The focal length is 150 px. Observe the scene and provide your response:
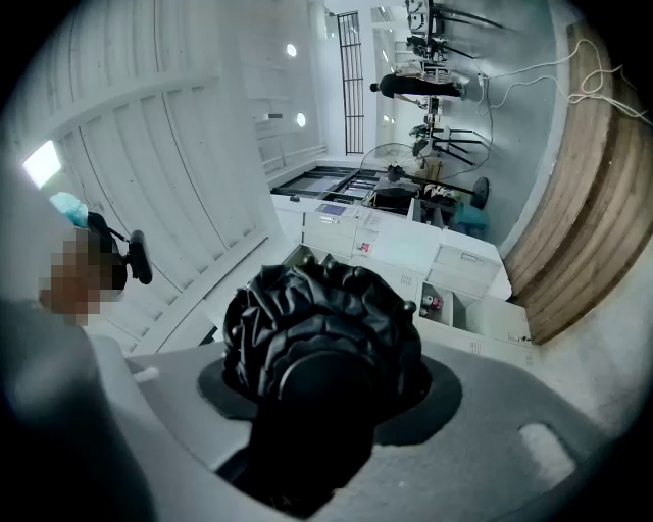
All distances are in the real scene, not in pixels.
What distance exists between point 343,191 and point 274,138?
2715 millimetres

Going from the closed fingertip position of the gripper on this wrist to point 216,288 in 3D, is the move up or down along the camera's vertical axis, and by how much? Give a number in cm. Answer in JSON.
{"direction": "down", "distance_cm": 28.8}

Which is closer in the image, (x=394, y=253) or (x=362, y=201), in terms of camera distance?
(x=394, y=253)

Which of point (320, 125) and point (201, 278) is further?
point (320, 125)

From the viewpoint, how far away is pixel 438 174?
3144mm

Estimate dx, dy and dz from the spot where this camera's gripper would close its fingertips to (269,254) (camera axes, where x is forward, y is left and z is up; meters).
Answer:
(1.607, 0.659, 0.065)

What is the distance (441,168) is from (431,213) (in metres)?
2.68

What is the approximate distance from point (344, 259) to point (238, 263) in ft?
4.13

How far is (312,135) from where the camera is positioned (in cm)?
500.0

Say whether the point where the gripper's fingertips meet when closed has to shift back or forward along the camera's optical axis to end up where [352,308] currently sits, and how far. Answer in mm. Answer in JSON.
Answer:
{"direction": "back", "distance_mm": 29}

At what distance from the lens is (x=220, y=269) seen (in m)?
1.42

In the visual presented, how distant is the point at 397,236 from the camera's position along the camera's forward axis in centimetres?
105.8

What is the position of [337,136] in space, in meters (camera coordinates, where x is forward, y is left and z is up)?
(4.955, -0.372, 4.532)

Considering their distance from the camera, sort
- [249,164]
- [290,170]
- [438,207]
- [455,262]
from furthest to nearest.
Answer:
1. [290,170]
2. [438,207]
3. [249,164]
4. [455,262]

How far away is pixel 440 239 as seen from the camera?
0.99 meters

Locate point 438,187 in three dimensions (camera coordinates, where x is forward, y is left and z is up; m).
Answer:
(2.283, -1.999, 1.236)

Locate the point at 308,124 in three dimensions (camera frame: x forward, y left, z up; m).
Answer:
(4.605, 0.687, 4.794)

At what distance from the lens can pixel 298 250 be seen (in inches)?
44.42

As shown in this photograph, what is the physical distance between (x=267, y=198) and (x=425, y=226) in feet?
5.38

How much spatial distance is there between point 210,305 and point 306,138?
597.7 centimetres

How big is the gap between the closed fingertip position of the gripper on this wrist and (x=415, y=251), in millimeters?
1020

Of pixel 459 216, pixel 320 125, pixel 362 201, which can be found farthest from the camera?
pixel 320 125

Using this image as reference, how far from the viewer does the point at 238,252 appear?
1.59 metres

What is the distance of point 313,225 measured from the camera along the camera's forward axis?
104.7 centimetres

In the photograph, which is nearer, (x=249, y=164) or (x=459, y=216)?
(x=459, y=216)

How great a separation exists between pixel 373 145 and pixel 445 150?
13.812ft

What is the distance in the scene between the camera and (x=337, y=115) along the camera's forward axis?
442.4cm
